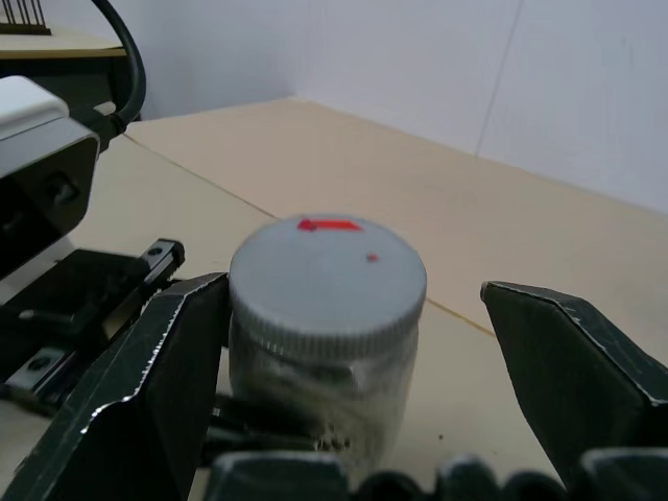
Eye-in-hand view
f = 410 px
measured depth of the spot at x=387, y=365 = 0.098 metres
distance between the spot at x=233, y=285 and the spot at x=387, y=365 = 0.041 metres
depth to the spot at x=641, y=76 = 0.512 metres
